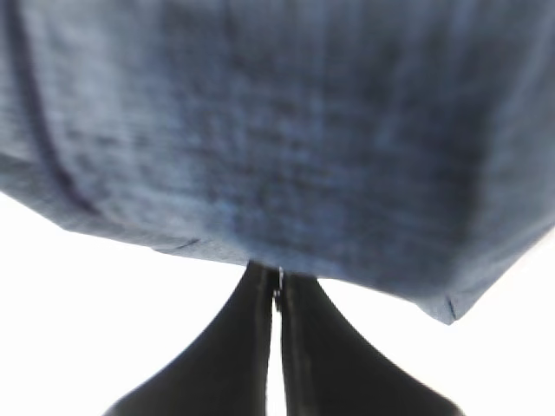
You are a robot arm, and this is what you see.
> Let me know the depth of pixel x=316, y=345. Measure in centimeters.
Maybe 7.4 cm.
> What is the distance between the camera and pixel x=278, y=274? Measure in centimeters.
About 10.3 cm from the camera.
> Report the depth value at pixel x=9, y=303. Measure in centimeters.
The depth is 26.3 cm.
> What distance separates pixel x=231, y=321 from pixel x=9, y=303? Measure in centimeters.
Around 24.2 cm.
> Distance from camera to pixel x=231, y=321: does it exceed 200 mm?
No.
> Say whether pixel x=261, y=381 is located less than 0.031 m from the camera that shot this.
No.
